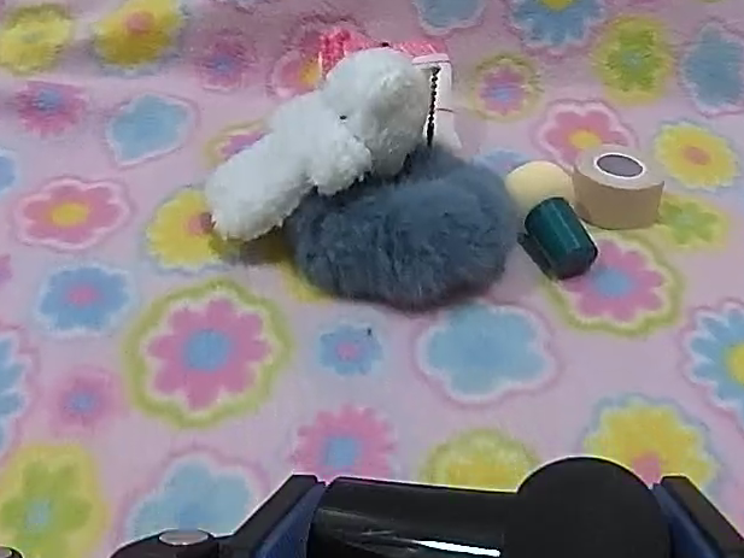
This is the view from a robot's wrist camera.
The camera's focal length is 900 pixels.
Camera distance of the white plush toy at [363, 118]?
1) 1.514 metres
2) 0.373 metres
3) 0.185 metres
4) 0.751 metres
2
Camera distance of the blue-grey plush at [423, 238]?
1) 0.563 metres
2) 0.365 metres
2
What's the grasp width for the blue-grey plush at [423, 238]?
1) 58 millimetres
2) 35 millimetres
1
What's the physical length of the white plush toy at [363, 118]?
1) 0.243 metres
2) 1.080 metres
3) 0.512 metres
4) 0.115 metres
4
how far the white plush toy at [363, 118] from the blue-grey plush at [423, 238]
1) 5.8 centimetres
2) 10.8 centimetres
1
